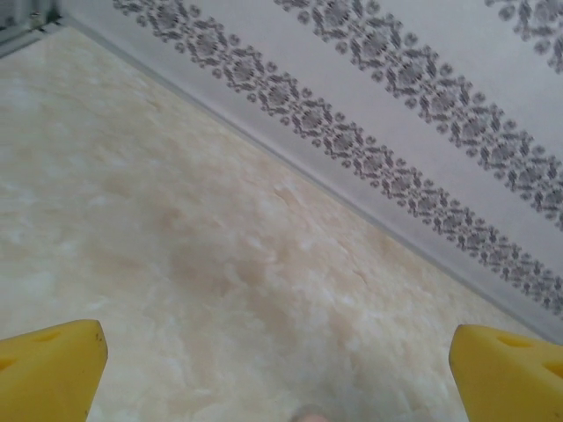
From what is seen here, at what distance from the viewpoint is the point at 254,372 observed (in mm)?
338

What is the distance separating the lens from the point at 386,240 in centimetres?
57.6

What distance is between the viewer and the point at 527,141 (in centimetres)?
46.4

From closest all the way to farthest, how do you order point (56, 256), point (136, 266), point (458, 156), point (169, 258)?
1. point (56, 256)
2. point (136, 266)
3. point (169, 258)
4. point (458, 156)

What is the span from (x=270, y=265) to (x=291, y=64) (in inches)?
10.66

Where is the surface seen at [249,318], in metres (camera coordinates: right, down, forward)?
(-0.028, 0.111, 0.366)

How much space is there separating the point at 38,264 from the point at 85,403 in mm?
252

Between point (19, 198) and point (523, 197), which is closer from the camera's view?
point (19, 198)

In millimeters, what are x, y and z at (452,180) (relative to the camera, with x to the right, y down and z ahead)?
(273, -51, 531)

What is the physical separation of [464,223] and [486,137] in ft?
0.54

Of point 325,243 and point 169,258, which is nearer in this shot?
point 169,258

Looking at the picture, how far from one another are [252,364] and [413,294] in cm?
30.8

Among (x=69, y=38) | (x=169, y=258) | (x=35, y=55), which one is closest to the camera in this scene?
(x=169, y=258)

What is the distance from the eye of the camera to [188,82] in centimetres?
51.7

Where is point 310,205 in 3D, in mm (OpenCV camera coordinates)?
(53, -13, 520)

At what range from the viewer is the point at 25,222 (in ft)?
0.99

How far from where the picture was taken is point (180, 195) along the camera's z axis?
40.4 centimetres

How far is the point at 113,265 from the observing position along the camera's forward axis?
321 millimetres

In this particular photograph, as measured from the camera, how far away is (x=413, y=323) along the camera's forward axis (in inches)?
19.76

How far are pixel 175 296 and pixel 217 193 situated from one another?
14.7 centimetres

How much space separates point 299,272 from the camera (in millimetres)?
438

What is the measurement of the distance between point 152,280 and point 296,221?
0.22 m

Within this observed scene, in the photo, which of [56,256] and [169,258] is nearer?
[56,256]
